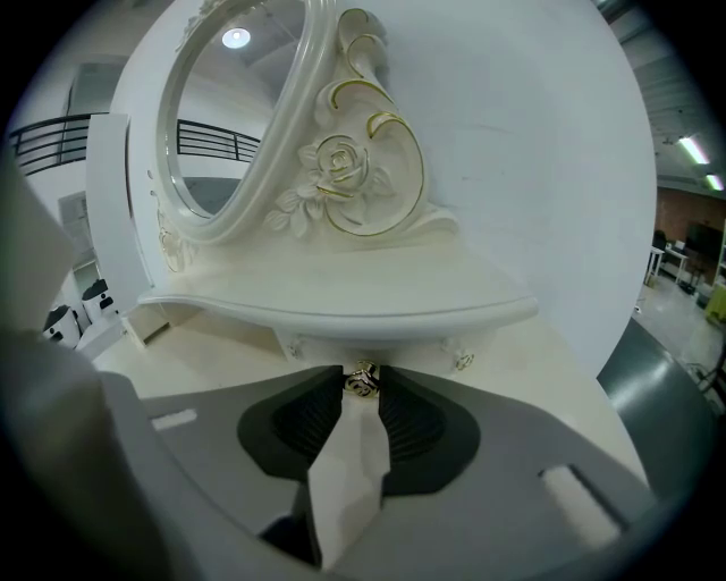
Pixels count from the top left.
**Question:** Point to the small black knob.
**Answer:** Not in frame.

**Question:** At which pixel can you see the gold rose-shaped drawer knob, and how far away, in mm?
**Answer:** (360, 378), 103 mm

